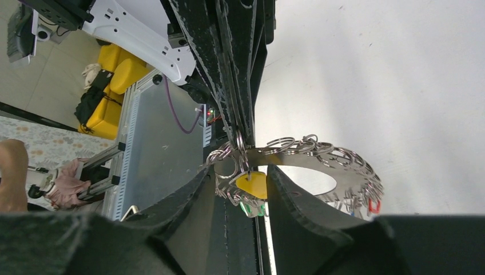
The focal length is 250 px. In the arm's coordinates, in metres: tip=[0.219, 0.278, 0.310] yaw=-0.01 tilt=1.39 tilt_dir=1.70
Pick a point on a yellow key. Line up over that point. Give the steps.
Yellow key: at (253, 186)
Spot straight below the gripper: (257, 177)
Error right in the image ≈ -0.007 m
Error up in the image ≈ -0.004 m
Image right, in the arm's axes = (cos(yaw), sin(yaw)) = (cos(-0.01), sin(-0.01)) = (1.000, -0.010)
Image up, in the arm's axes = (-sin(yaw), cos(yaw)) = (0.010, 1.000)
Move = error right · image right + error up · image up = -0.007 · (1.000, -0.010) + (-0.004) · (0.010, 1.000) = (-0.007, -0.004) m
Goal = tip + move = (0.219, 0.278) + (-0.007, -0.004) = (0.212, 0.274) m
Distance to move = √((-0.007)² + (-0.004)²) = 0.008 m
Lined up to begin with (within 0.02 m)? 0.008 < 0.02, so yes
